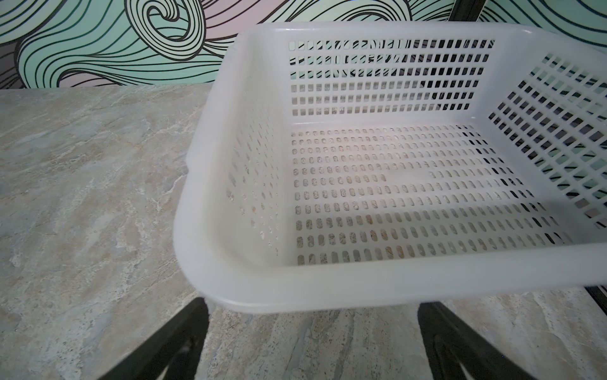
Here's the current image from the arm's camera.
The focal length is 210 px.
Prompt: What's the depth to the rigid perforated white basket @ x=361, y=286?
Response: 0.072 m

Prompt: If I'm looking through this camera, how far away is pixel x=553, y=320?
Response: 0.159 m

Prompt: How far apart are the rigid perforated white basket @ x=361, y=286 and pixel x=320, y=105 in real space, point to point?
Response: 0.241 m

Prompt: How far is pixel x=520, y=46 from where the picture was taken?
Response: 0.252 m

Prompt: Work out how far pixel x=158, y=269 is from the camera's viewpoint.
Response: 0.178 m

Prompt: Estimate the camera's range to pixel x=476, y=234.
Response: 0.196 m

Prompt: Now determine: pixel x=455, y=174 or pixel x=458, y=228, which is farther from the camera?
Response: pixel x=455, y=174

